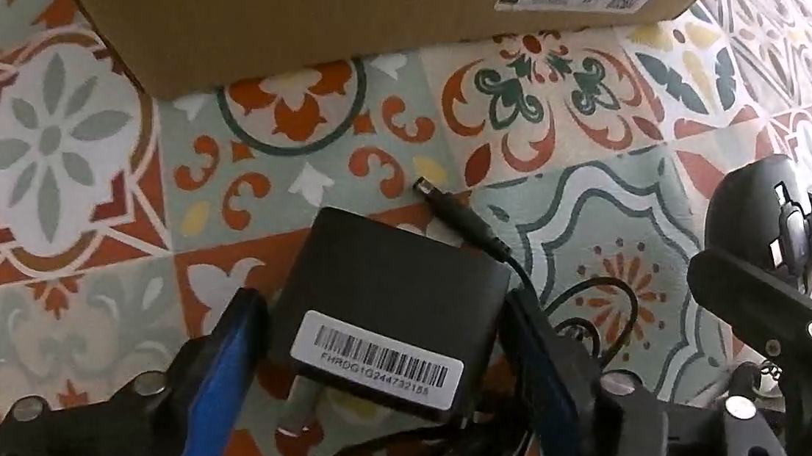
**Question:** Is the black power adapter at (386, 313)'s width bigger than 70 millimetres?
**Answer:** No.

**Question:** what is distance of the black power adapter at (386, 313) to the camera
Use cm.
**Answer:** The depth is 10.0 centimetres.

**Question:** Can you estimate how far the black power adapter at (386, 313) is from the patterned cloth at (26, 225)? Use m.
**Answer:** 0.127 metres

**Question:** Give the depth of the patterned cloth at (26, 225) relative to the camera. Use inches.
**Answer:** It's roughly 4.8 inches from the lens.

